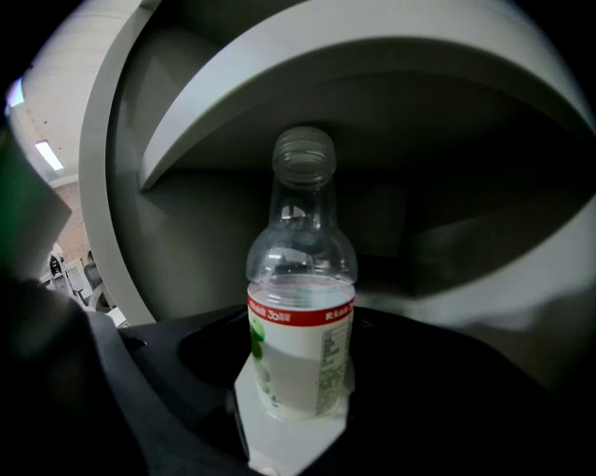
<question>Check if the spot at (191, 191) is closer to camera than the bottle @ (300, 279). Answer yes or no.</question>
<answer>no</answer>
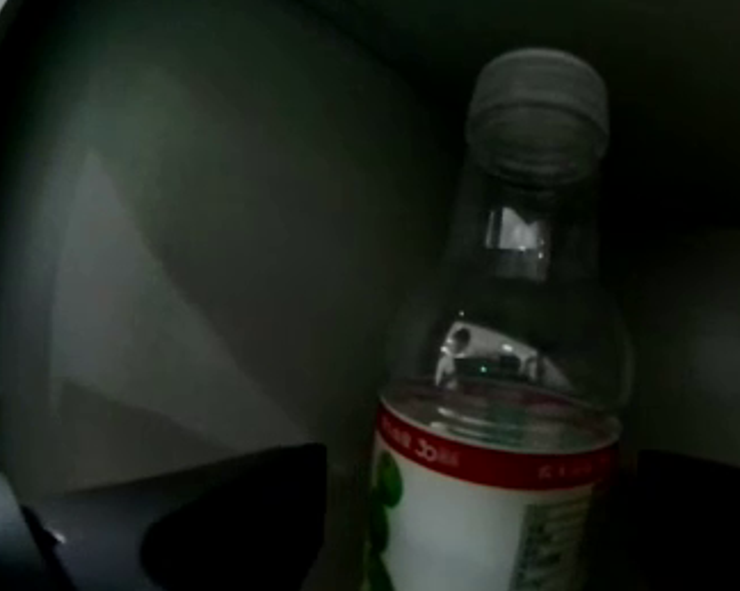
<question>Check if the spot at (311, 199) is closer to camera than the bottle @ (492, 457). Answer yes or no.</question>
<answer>no</answer>
